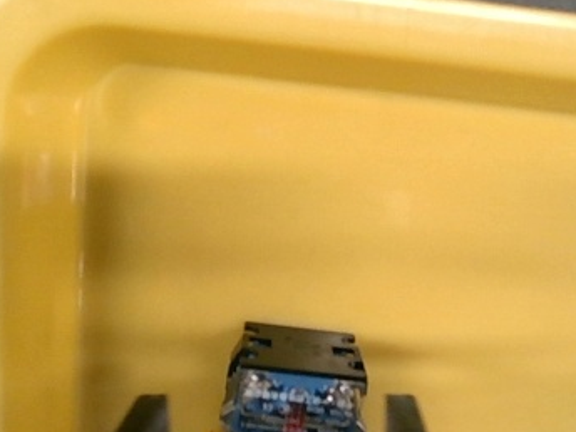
Note to self: check how much farther pixel column 228, row 121 is from the camera than pixel column 41, row 109. Tell me briefly. Around 23 mm, I think.
What is the depth value of pixel column 248, row 0? Tell me briefly. 143 mm or so.
Pixel column 329, row 29 and pixel column 575, row 2: how much farther off is the second one? Tell me briefly. Pixel column 575, row 2 sits 26 mm further back.
I want to know how far pixel column 290, row 5 is from pixel column 228, row 121. Tell me briefly. 41 mm or so.
What's the camera's distance to pixel column 290, row 5? Tell me briefly. About 143 mm from the camera.
